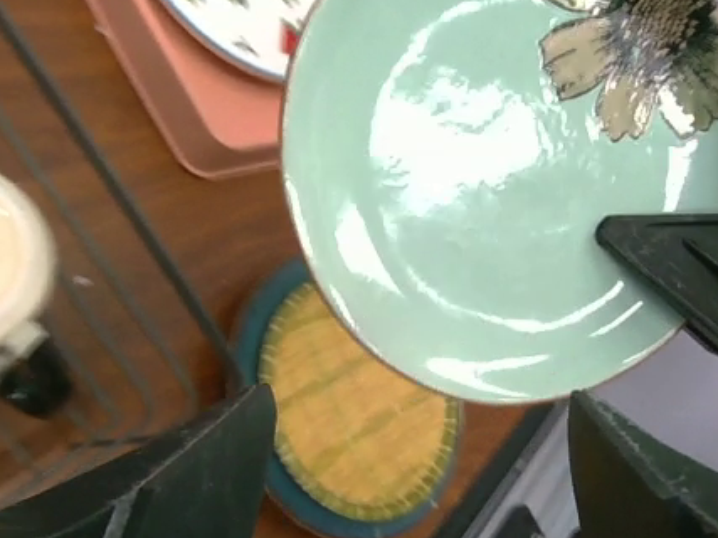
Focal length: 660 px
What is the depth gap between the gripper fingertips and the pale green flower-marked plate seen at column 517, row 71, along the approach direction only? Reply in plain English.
Approx. 0.164 meters.
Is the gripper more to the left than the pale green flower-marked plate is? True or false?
true
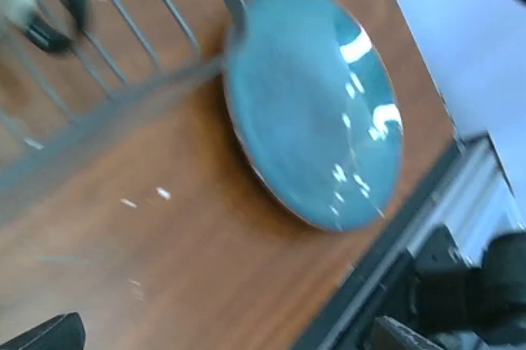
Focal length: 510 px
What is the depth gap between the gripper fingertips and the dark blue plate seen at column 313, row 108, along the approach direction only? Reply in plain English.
Approx. 0.302 meters.
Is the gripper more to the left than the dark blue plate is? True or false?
true
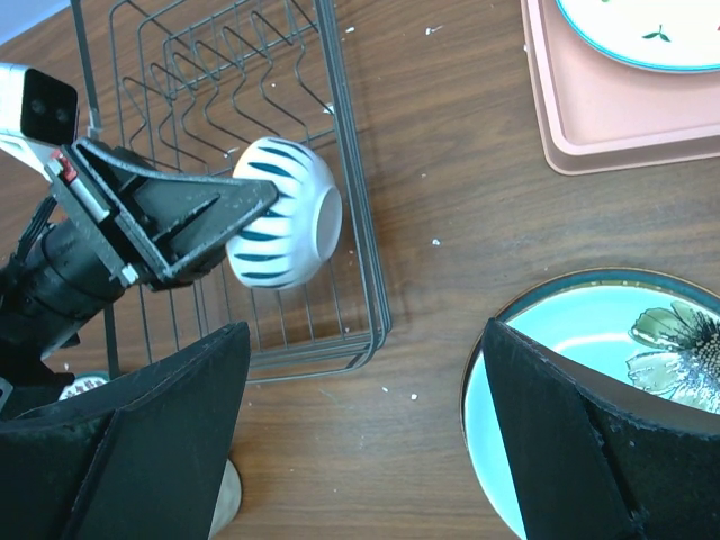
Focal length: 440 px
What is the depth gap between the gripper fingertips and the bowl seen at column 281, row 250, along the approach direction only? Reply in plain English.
Approx. 0.114 meters.
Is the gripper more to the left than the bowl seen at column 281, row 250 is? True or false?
false
